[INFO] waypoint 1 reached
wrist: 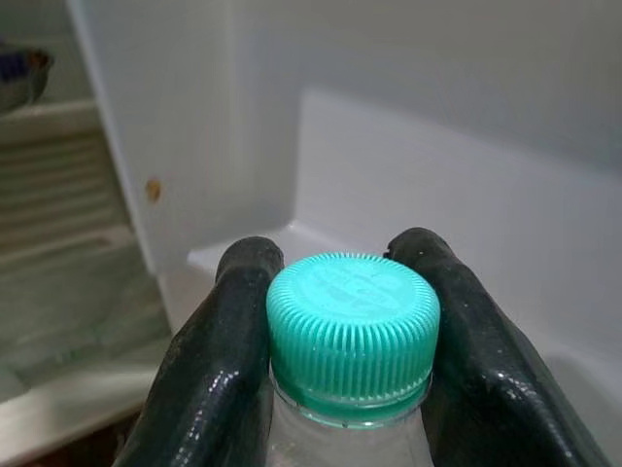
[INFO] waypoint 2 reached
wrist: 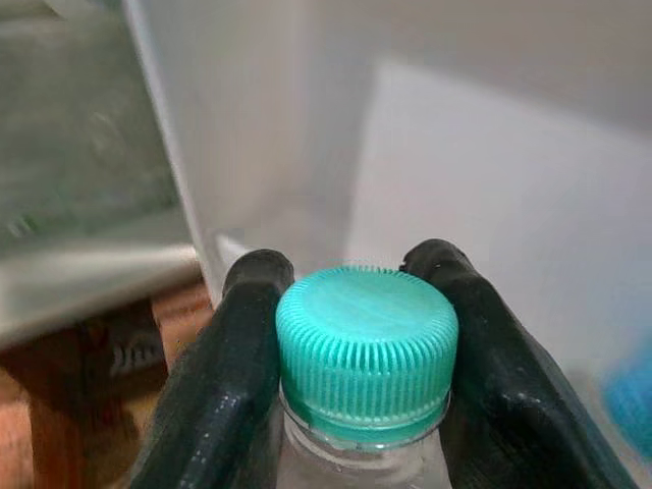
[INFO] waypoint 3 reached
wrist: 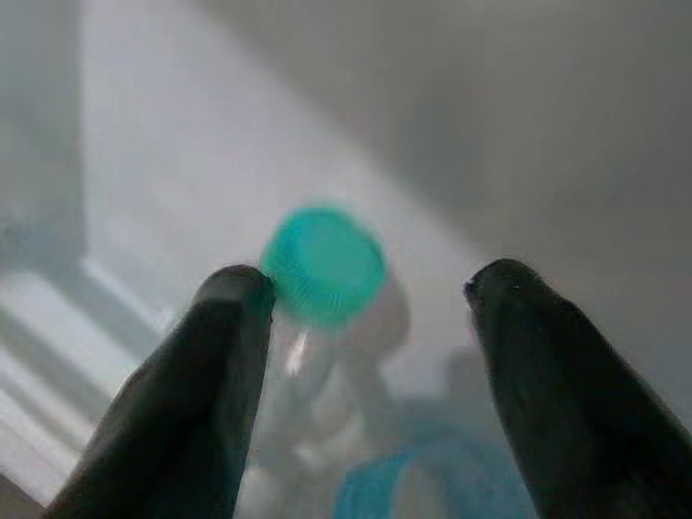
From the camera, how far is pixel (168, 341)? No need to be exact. Around 70 mm
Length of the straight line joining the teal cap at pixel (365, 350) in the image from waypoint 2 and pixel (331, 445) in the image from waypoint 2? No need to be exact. Around 19 mm
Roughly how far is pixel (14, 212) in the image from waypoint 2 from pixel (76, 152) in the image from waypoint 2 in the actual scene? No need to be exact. Around 95 mm
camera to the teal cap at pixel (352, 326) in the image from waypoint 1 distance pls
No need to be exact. Around 61 mm
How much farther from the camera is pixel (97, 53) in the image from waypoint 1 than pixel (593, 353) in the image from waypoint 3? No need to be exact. 116 mm
